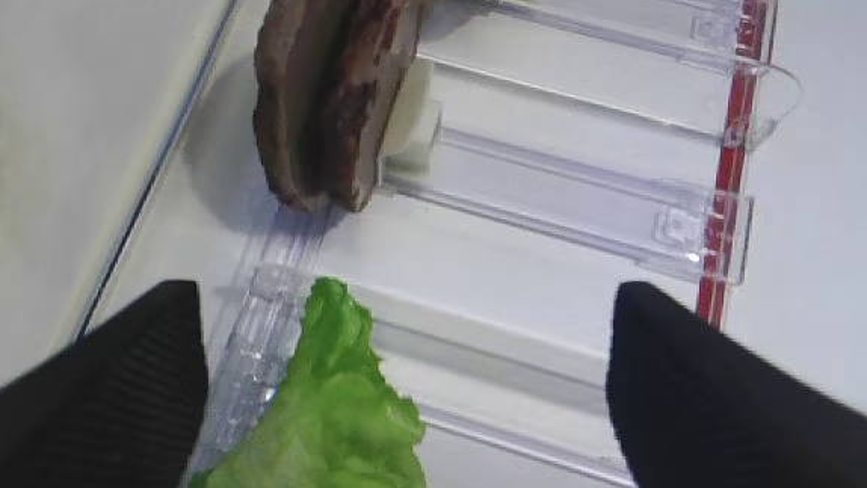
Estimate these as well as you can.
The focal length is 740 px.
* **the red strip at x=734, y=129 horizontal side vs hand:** Right.
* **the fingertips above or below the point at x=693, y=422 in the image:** Above.
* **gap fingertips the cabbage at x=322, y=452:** 101 mm.
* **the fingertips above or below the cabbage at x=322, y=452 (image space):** Above.
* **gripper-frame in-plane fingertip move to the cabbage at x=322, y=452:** 24 mm left, then 80 mm down.
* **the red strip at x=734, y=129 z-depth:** 323 mm.
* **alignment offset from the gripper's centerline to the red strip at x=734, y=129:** 142 mm right, then 36 mm down.
